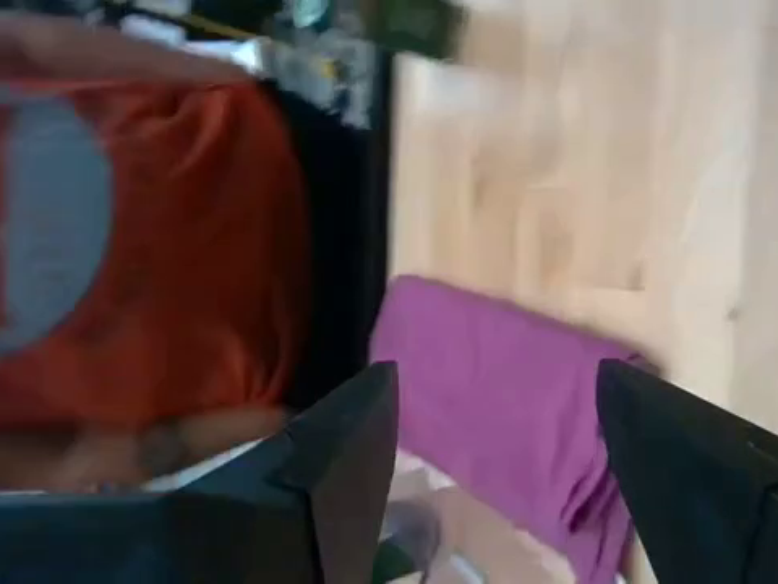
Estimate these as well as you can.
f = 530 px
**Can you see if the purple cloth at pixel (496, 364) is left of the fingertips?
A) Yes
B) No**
B

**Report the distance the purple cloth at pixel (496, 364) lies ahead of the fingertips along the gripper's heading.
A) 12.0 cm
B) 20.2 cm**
B

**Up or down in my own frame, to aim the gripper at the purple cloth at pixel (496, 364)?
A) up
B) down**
B

